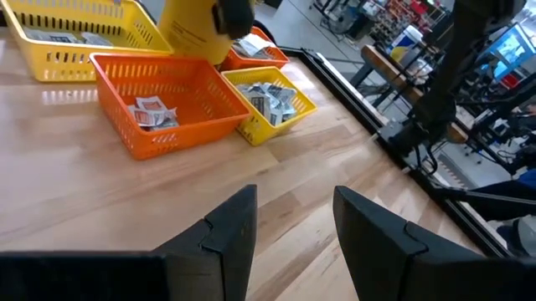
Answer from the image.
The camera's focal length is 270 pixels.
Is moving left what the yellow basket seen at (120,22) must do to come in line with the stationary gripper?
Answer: no
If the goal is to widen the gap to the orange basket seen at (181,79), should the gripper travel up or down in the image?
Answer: down
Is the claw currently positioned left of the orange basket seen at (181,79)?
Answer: no
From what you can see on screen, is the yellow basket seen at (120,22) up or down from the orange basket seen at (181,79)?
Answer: up
